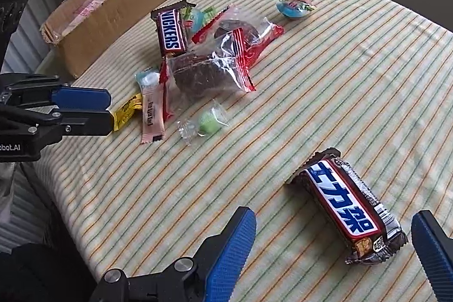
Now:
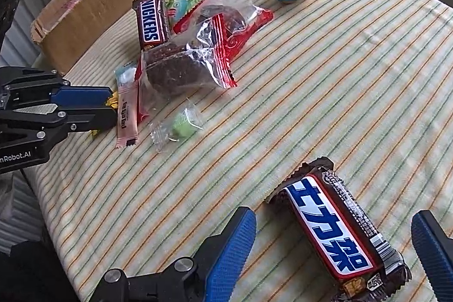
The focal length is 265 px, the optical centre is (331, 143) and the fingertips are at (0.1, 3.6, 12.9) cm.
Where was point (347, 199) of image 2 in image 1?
[354, 177]
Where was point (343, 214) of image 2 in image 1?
[352, 188]
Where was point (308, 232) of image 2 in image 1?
[325, 203]
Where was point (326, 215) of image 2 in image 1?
[339, 189]
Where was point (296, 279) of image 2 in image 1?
[314, 246]
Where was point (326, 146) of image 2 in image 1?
[333, 139]
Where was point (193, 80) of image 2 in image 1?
[218, 84]
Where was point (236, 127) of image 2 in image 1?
[256, 124]
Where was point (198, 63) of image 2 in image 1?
[223, 70]
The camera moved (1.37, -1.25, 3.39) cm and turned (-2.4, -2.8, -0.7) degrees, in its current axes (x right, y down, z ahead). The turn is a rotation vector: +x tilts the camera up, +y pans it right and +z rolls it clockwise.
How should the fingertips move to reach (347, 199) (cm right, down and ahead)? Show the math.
In image 1: (354, 177)
Lens distortion: small
With the camera's turn undone = (354, 177) rotated by (2.4, 2.8, 0.7) degrees = (367, 166)
Disparity in y = 166 - 199 = -33 px
Pixels from centre = 166 - 143 = 23 px
Depth = (focal length * move down - pixels from centre * move ahead) / disparity = (265 * (-1.25) - 23 * 3.39) / (-33) = (-331.25 - 77.97) / (-33) = -409.22 / (-33) = 12.4 cm
Right of the camera = (x - centre x) * depth / focal length = (347 - 331) * 12.4 / 265 = 0.7 cm
Down from the camera = (y - centre y) * depth / focal length = (199 - 143) * 12.4 / 265 = 2.6 cm
From the fingertips = (right, down, depth) - fingertips = (0.7, 2.6, 12.4) - (0.1, 3.6, 12.9) = (0.6, -1.0, -0.5) cm
Would the fingertips close on that exact spot? maybe
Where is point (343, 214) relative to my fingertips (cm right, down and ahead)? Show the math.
In image 1: (352, 188)
Lens distortion: small
With the camera's turn undone = (352, 188) rotated by (2.4, 2.8, 0.7) degrees = (364, 177)
Disparity in y = 177 - 214 = -37 px
Pixels from centre = 177 - 143 = 34 px
Depth = (focal length * move down - pixels from centre * move ahead) / disparity = (265 * (-1.25) - 34 * 3.39) / (-37) = (-331.25 - 115.26) / (-37) = -446.51 / (-37) = 12.1 cm
Right of the camera = (x - centre x) * depth / focal length = (343 - 331) * 12.1 / 265 = 0.5 cm
Down from the camera = (y - centre y) * depth / focal length = (214 - 143) * 12.1 / 265 = 3.2 cm
From the fingertips = (right, down, depth) - fingertips = (0.5, 3.2, 12.1) - (0.1, 3.6, 12.9) = (0.4, -0.4, -0.8) cm
Would the fingertips close on that exact spot? yes
